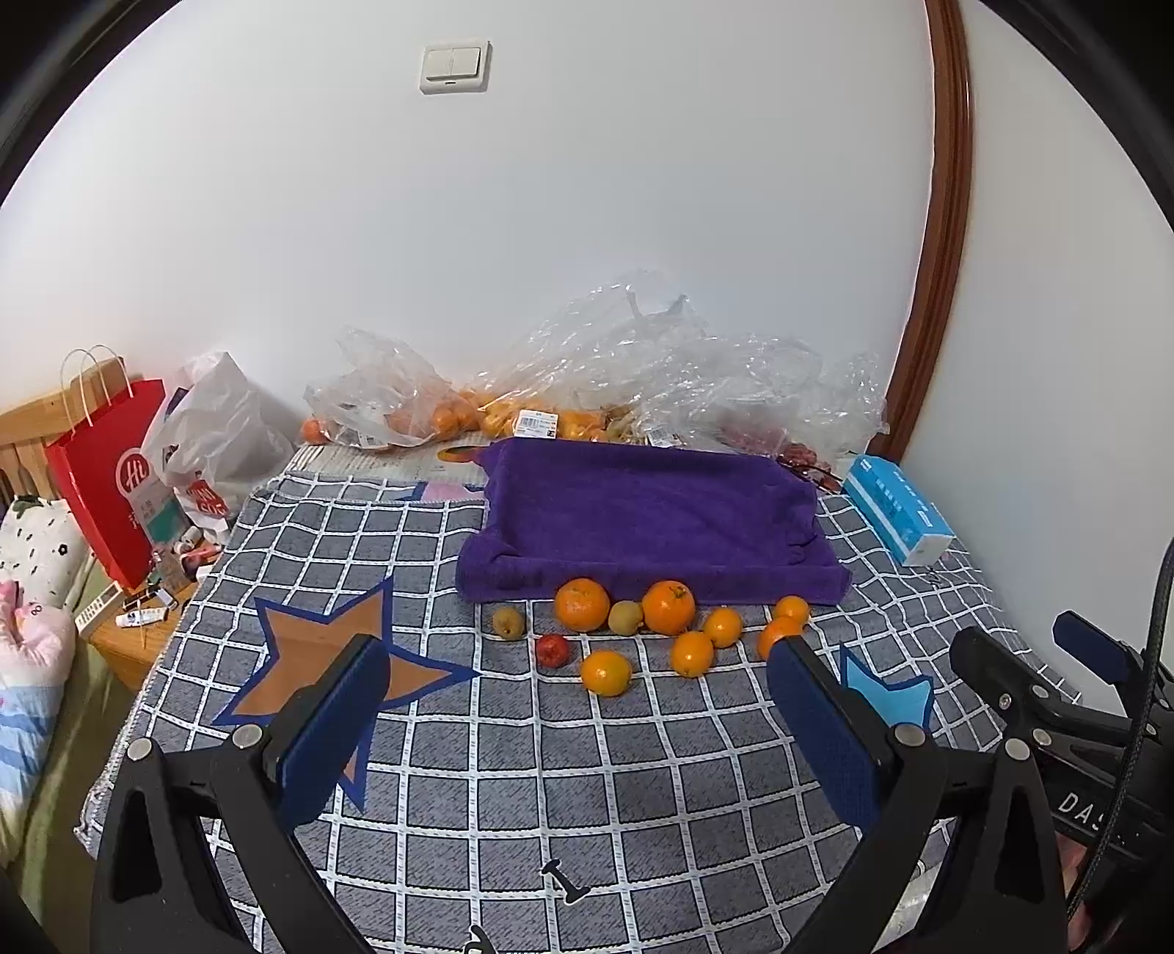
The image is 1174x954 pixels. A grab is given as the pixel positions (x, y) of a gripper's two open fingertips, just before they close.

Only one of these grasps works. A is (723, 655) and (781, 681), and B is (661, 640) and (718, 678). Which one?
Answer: B

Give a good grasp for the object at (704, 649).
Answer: [[657, 646], [719, 675]]

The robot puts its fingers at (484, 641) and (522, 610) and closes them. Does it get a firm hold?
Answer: Yes

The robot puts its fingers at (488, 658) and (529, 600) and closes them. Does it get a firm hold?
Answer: No

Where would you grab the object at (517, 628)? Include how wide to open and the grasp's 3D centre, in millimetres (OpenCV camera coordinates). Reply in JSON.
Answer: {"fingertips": [[479, 628], [540, 628]], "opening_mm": 46, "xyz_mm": [-52, 89, 329]}

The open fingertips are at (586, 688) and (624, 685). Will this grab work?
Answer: No

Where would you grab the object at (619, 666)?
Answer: [[565, 670], [642, 691]]

